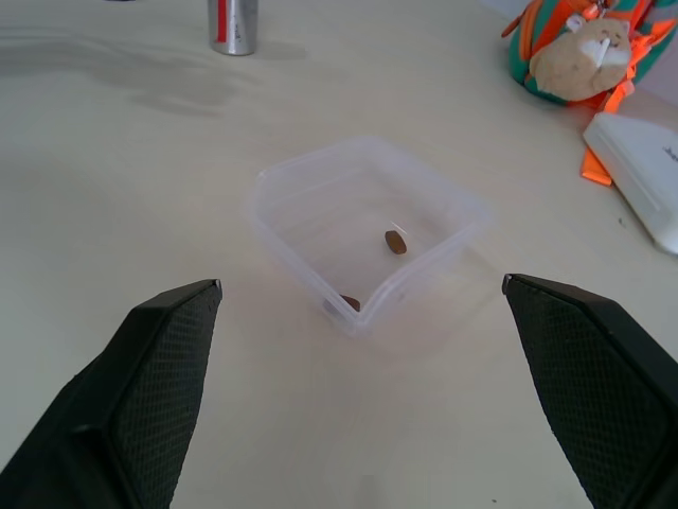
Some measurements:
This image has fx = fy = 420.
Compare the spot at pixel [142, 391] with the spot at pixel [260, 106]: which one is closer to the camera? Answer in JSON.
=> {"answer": "spot at pixel [142, 391]"}
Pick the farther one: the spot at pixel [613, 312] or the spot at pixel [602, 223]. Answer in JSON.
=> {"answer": "spot at pixel [602, 223]"}
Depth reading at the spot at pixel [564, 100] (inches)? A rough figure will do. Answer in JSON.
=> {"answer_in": 20}
